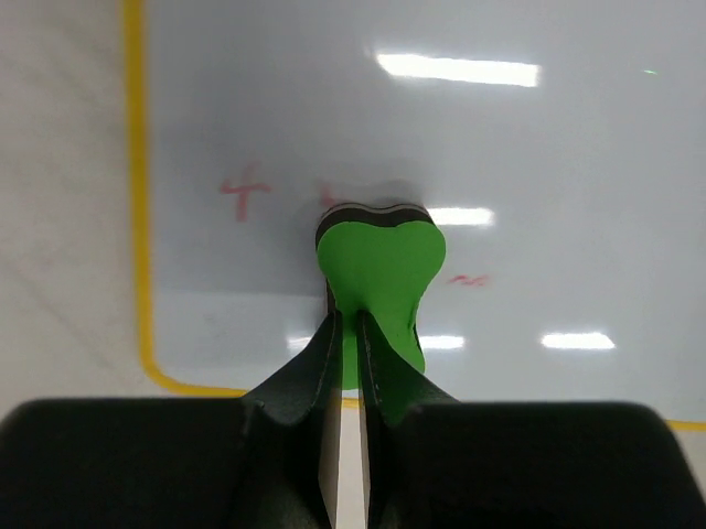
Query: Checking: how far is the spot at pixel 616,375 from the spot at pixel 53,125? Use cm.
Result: They're about 23.4 centimetres apart.
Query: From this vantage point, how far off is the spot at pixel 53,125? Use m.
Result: 0.124 metres.
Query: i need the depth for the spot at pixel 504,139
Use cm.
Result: The camera is 13.1 centimetres from the spot at pixel 504,139.
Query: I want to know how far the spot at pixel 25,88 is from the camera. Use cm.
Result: About 11.8 centimetres.
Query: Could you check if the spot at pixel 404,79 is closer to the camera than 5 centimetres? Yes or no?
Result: No
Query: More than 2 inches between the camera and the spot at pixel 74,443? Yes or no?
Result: No
